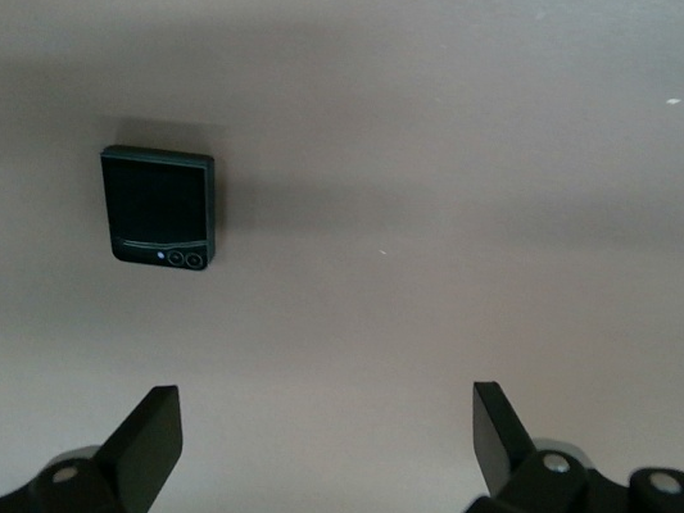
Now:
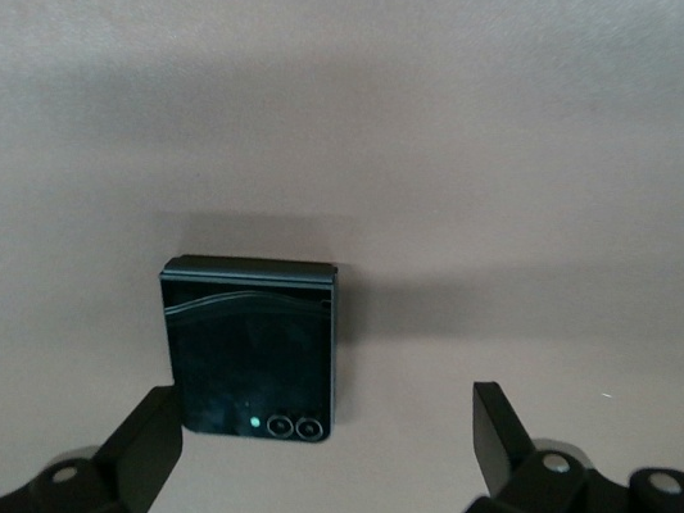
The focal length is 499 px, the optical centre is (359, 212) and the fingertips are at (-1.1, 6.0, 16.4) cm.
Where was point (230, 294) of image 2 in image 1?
[145, 168]
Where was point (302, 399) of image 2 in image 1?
[189, 239]
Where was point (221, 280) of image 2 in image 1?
[140, 159]
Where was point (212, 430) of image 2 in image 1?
[133, 259]
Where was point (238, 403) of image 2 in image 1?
[149, 241]
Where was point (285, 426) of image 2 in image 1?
[179, 258]
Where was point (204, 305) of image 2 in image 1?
[128, 175]
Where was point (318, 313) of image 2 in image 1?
[197, 183]
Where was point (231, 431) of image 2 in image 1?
[145, 260]
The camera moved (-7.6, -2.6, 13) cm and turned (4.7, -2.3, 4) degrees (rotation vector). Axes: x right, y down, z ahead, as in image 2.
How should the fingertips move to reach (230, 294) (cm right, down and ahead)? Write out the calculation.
In image 1: (145, 168)
Lens distortion: small
Without the rotation = (145, 168) rotated by (-4.7, 2.3, -4) degrees = (168, 223)
Disparity in y = 223 - 294 = -71 px
Pixels from centre = 223 - 212 = 11 px
Depth = (focal length * move down - pixels from centre * move ahead) / disparity = (499 * (-2.6) - 11 * 13) / (-71) = (-1297.4 - 143) / (-71) = -1440.4 / (-71) = 20.3 cm
Right of the camera = (x - centre x) * depth / focal length = (230 - 359) * 20.3 / 499 = -5.2 cm
Down from the camera = (y - centre y) * depth / focal length = (294 - 212) * 20.3 / 499 = 3.3 cm
From the fingertips = (right, down, depth) - fingertips = (-5.2, 3.3, 20.3) - (-1.1, 6.0, 16.4) = (-4.1, -2.7, 3.9) cm
Between the fingers? no
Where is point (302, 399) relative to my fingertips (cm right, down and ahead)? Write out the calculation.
In image 1: (189, 239)
Lens distortion: small
Without the rotation = (189, 239) rotated by (-4.7, 2.3, -4) degrees = (213, 291)
Disparity in y = 291 - 399 = -108 px
Pixels from centre = 291 - 212 = 79 px
Depth = (focal length * move down - pixels from centre * move ahead) / disparity = (499 * (-2.6) - 79 * 13) / (-108) = (-1297.4 - 1027) / (-108) = -2324.4 / (-108) = 21.5 cm
Right of the camera = (x - centre x) * depth / focal length = (302 - 359) * 21.5 / 499 = -2.5 cm
Down from the camera = (y - centre y) * depth / focal length = (399 - 212) * 21.5 / 499 = 8.1 cm
From the fingertips = (right, down, depth) - fingertips = (-2.5, 8.1, 21.5) - (-1.1, 6.0, 16.4) = (-1.4, 2.1, 5.1) cm
Between the fingers? no
